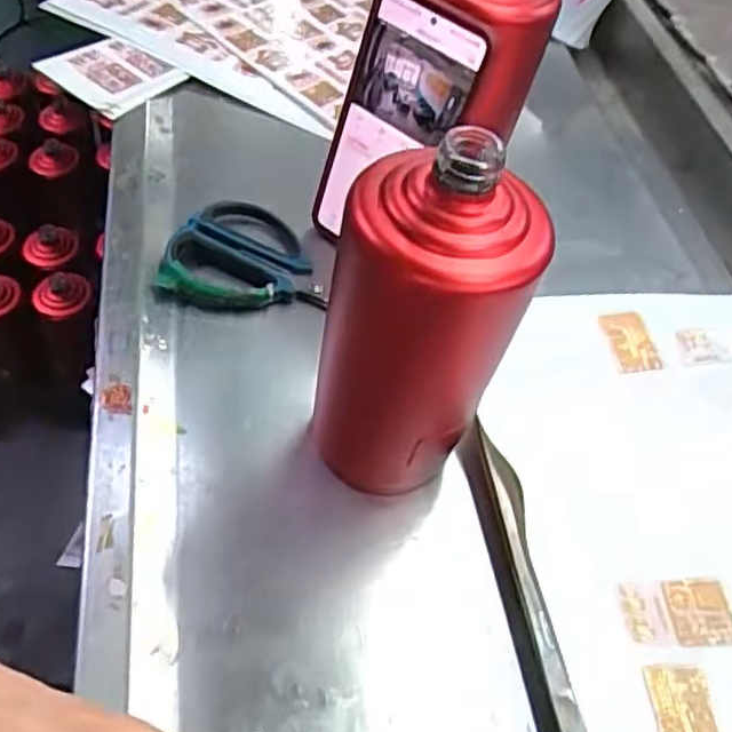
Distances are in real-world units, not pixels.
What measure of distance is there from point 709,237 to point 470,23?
0.34 meters

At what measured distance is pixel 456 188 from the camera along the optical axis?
29.6 cm

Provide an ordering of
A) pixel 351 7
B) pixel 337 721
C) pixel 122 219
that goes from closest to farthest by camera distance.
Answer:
pixel 337 721 < pixel 122 219 < pixel 351 7

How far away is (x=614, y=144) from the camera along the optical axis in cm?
70.0

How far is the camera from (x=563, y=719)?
1.150 feet

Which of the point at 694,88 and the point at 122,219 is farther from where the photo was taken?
the point at 694,88

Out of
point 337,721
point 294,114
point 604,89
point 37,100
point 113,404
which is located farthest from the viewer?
point 37,100

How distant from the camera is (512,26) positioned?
0.43 m

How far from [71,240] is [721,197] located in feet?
2.65

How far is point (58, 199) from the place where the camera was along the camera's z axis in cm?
122.1

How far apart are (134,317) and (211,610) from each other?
183mm

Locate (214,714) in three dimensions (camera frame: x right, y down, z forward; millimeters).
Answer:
(-66, 151, 343)

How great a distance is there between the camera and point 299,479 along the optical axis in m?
0.43

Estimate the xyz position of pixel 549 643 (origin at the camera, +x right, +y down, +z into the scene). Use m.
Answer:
(0.084, 0.128, 0.370)

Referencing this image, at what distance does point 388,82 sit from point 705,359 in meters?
0.25

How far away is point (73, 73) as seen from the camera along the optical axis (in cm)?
58.1

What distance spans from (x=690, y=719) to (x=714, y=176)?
0.43 m

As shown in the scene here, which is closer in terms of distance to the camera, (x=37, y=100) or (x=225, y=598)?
(x=225, y=598)

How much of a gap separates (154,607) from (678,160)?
54.3 centimetres

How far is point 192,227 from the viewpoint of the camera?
0.50m

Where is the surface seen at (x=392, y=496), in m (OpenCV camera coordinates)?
(0.014, 0.070, 0.425)

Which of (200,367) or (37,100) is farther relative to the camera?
(37,100)

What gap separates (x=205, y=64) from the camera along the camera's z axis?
0.63 meters
